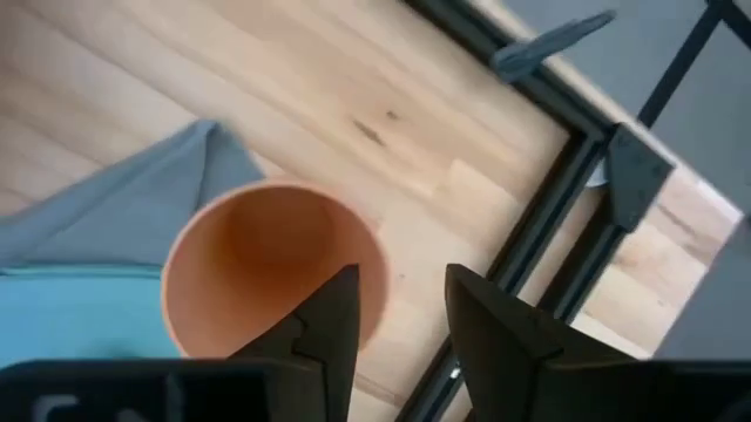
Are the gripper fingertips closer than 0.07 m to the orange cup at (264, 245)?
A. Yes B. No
B
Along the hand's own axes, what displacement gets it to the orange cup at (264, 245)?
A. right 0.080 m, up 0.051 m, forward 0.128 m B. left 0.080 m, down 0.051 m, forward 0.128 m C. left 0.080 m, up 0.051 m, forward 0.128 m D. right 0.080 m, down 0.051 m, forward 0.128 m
B
